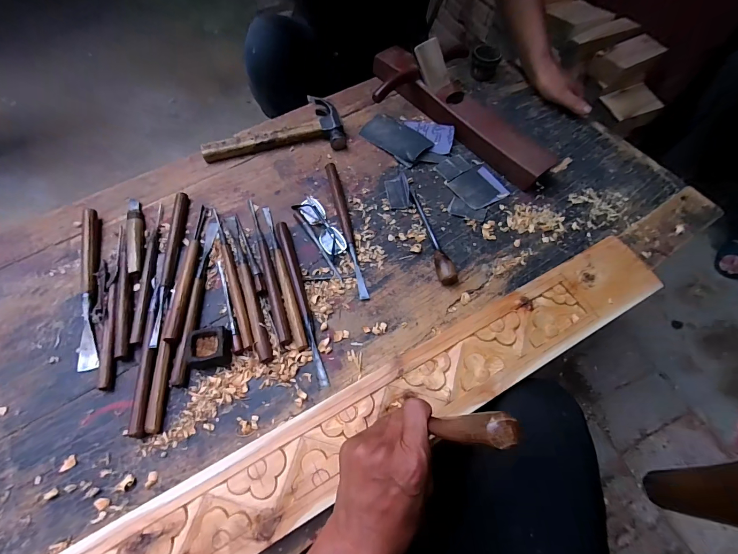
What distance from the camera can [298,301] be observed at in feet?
1.62

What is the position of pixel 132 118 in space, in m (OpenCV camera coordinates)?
(-0.894, -0.599, 1.337)

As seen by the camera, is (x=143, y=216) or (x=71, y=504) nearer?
(x=71, y=504)

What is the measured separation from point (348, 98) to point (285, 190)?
0.27 metres

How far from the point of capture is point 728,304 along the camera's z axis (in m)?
1.02

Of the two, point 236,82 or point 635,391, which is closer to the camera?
point 635,391

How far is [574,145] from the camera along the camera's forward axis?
658 mm

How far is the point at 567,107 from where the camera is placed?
0.68 m

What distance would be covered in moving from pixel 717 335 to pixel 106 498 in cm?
137.7

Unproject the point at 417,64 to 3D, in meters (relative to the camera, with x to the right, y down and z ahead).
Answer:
(0.090, -0.388, 0.648)

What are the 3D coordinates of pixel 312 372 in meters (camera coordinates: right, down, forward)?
(-0.074, 0.125, 0.460)

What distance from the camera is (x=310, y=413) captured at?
0.41m

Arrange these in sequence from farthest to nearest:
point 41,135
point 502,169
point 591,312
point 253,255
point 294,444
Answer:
point 41,135 > point 502,169 > point 253,255 > point 591,312 > point 294,444

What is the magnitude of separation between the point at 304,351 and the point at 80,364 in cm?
29.6

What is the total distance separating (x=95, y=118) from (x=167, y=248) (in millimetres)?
1215

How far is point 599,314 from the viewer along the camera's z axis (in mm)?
473

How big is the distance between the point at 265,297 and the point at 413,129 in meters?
0.41

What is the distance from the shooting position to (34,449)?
0.42 meters

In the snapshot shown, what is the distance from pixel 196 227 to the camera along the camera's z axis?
1.833 feet

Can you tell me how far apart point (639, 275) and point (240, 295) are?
562mm

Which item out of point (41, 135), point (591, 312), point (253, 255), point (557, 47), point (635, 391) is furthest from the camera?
point (41, 135)

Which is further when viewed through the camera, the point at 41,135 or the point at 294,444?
the point at 41,135

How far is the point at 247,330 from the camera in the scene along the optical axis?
1.567ft
